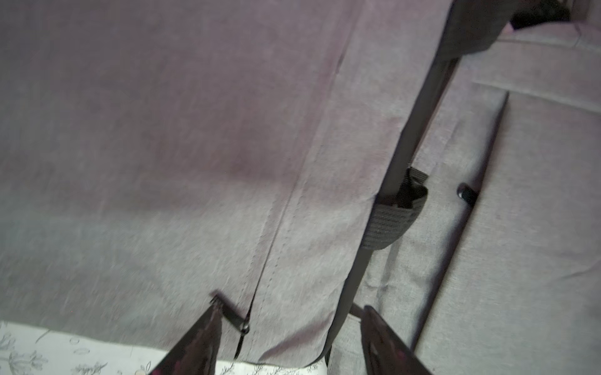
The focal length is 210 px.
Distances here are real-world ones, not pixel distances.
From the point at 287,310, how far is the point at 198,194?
10.3cm

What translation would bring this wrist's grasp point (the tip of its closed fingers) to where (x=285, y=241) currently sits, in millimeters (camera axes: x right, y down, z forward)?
(-7, -18, 52)

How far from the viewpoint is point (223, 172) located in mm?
134

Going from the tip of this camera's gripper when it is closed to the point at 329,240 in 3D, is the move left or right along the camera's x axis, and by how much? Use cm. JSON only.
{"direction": "right", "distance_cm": 2.5}

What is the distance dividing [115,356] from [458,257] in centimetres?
30.9

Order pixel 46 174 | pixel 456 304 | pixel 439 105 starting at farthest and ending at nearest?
pixel 456 304 → pixel 439 105 → pixel 46 174

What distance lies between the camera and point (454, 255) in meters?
0.18

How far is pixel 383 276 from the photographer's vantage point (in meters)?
0.19

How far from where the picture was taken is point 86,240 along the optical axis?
126 mm

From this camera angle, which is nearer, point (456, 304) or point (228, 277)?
point (228, 277)

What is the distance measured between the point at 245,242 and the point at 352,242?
0.08 m

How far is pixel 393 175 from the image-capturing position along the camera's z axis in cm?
15.6

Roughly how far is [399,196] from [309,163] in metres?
0.08

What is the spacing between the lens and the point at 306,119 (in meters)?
0.13

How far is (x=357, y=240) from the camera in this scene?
0.524ft

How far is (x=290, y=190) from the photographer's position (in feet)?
0.46

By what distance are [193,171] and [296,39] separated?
96mm

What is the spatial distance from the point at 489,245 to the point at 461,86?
120 mm

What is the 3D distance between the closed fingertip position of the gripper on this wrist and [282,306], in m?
0.07

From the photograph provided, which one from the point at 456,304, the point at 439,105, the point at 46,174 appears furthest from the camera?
the point at 456,304

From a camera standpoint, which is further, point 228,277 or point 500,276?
point 500,276

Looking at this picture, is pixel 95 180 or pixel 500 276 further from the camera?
pixel 500 276

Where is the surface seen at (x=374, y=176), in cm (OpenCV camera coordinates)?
(5.8, -1.1, 15.2)

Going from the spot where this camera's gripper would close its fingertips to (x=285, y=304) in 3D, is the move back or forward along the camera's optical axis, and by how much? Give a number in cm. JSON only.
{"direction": "forward", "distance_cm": 6.3}

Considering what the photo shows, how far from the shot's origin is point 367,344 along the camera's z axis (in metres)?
0.08

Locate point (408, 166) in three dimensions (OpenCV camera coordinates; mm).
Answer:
(90, -19, 166)

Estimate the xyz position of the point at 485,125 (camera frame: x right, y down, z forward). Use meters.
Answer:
(0.148, -0.048, 0.162)
